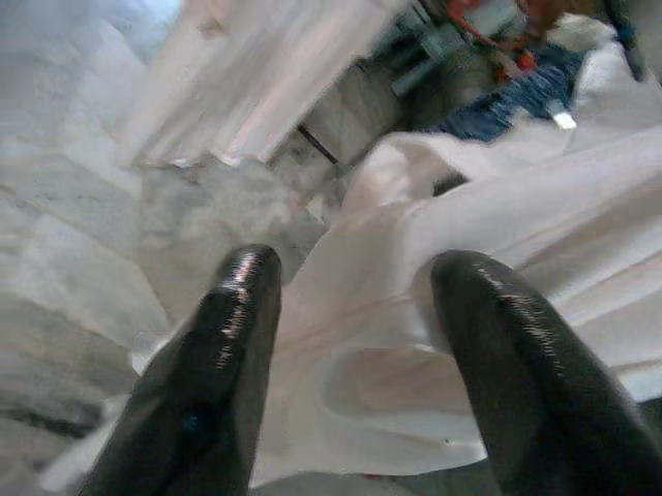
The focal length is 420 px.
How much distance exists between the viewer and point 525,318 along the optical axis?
0.07 m

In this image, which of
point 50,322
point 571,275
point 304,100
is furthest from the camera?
point 304,100

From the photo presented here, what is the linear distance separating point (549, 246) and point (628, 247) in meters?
0.02

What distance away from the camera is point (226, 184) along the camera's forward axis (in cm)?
108.7

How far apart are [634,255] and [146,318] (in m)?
0.86

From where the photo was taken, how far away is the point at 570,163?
10.3 centimetres

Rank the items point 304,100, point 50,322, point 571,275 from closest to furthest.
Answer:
point 571,275 < point 50,322 < point 304,100

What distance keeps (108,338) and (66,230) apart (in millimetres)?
218

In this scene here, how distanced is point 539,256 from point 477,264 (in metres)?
0.03

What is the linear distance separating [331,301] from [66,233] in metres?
0.83

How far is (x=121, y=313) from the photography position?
79.5 cm

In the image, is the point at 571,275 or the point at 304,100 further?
the point at 304,100

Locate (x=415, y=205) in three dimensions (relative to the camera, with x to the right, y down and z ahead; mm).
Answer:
(20, -10, 104)

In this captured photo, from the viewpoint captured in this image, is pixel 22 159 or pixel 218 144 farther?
pixel 218 144

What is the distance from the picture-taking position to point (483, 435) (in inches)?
2.85

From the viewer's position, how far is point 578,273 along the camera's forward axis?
0.328 ft

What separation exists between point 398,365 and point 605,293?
53mm

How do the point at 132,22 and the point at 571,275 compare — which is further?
the point at 132,22

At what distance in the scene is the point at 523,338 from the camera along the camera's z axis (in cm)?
6.6

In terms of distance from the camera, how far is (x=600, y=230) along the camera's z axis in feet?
0.33

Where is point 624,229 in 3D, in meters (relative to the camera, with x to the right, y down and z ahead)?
(0.069, -0.004, 0.099)

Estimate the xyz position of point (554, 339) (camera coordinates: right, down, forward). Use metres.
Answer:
(0.034, 0.014, 0.064)

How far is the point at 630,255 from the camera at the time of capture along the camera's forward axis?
3.78 inches
